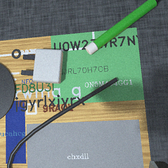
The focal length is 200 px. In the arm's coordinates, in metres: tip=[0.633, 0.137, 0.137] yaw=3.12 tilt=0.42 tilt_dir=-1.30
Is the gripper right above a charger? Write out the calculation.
Charger: at (45, 65)
Where the gripper would land: (75, 132)
Error right in the image ≈ -0.039 m
Error up in the image ≈ 0.085 m
Image right, in the arm's axes = (cos(yaw), sin(yaw)) = (cos(3.12), sin(3.12)) = (-1.000, 0.022)
Image up, in the arm's axes = (-sin(yaw), cos(yaw)) = (-0.022, -1.000)
Move = error right · image right + error up · image up = -0.039 · (-1.000, 0.022) + 0.085 · (-0.022, -1.000) = (0.037, -0.086) m
New position = tip + move = (0.633, 0.137) + (0.037, -0.086) = (0.670, 0.051) m
Distance to move = √(0.037² + (-0.086)²) = 0.094 m
Lined up (within 0.02 m)? 0.094 ≥ 0.02, so no
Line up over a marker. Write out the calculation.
Marker: at (121, 25)
Where the gripper would land: (75, 132)
Error right in the image ≈ 0.058 m
Error up in the image ≈ 0.139 m
Image right, in the arm's axes = (cos(yaw), sin(yaw)) = (cos(3.12), sin(3.12)) = (-1.000, 0.022)
Image up, in the arm's axes = (-sin(yaw), cos(yaw)) = (-0.022, -1.000)
Move = error right · image right + error up · image up = 0.058 · (-1.000, 0.022) + 0.139 · (-0.022, -1.000) = (-0.061, -0.138) m
New position = tip + move = (0.633, 0.137) + (-0.061, -0.138) = (0.572, -0.001) m
Distance to move = √((-0.061)² + (-0.138)²) = 0.151 m
Lined up already (within 0.02 m)? 0.151 ≥ 0.02, so no
